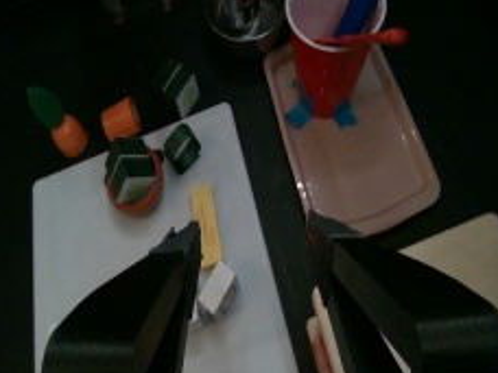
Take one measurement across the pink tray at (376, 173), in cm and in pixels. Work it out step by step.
Actual size ~ 14.6 cm
Edges: (289, 152), (410, 112)
Size in the image = sqrt((410 - 289)**2 + (152 - 112)**2) = 127 px
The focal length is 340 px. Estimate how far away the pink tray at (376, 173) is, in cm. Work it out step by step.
Distance from the camera = focal length * actual size / size in the image = 340 * 14.6 / 127 = 39.1 cm
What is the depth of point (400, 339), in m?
0.077
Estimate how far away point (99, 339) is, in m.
0.073
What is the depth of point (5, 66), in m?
0.521
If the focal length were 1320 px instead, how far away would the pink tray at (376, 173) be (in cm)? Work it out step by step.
Distance from the camera = focal length * actual size / size in the image = 1320 * 14.6 / 127 = 151.7 cm
